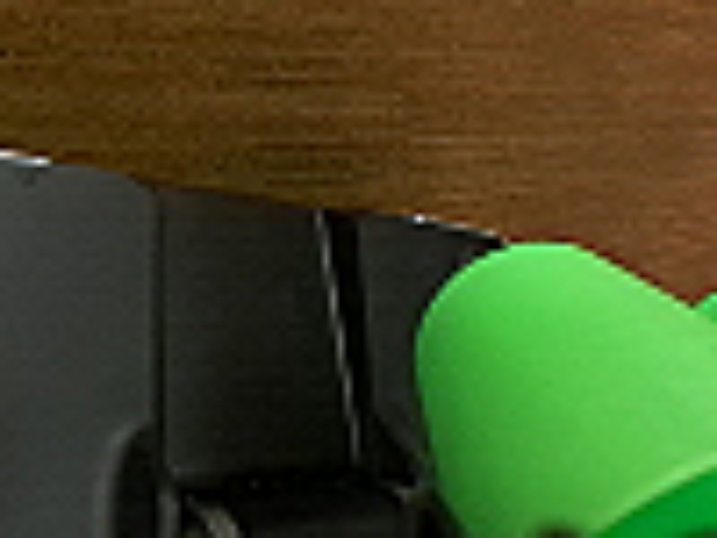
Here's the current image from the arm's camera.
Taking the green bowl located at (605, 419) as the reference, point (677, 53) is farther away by 1307 mm.
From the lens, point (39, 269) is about 439 mm away.
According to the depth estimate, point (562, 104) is 1225 mm from the camera.
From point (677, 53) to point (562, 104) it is 443 mm.
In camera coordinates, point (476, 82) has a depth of 1113 mm.
